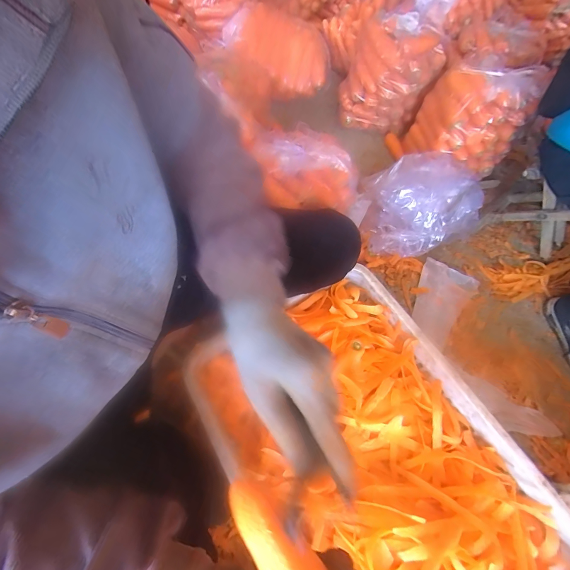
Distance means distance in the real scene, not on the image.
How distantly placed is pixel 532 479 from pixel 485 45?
1.032 m

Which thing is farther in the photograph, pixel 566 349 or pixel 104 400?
pixel 566 349

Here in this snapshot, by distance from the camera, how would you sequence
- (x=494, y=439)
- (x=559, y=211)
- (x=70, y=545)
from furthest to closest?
(x=559, y=211) → (x=494, y=439) → (x=70, y=545)

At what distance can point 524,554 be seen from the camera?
0.382 m

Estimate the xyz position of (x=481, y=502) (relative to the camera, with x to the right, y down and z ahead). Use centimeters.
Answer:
(25.9, 28.8, 39.6)

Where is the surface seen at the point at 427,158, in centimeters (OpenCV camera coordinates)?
(39.6, -35.2, 83.1)

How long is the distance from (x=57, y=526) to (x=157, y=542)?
6.9cm

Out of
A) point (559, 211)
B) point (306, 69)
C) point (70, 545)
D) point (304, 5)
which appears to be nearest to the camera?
point (70, 545)

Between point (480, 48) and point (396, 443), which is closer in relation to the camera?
point (396, 443)

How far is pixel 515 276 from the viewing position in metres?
0.844

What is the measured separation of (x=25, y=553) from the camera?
0.644 ft

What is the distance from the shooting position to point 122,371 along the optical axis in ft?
0.786

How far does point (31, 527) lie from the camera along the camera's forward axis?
20.5 cm

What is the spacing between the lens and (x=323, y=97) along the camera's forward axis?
1047 mm

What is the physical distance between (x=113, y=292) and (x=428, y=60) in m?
1.052

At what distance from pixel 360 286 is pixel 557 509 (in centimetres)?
40.7

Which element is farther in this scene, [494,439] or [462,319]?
[462,319]

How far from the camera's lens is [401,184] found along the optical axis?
2.705 ft

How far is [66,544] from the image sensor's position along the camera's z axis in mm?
203

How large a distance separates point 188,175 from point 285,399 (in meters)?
0.228

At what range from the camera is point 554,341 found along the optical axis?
0.774 metres

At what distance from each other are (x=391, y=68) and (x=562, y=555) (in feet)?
3.580

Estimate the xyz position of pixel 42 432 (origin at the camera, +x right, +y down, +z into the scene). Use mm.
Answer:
(-150, 91, 186)
